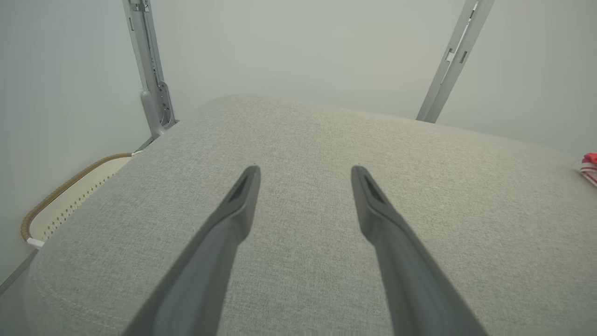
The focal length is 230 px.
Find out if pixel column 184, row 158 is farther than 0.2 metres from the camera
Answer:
Yes
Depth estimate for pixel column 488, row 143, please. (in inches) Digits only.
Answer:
17.5
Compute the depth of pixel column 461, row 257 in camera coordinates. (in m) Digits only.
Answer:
0.231
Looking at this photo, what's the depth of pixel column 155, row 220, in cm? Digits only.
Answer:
23.3
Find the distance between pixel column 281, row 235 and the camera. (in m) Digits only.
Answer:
0.233
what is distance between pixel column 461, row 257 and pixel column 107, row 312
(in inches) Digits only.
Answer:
13.1
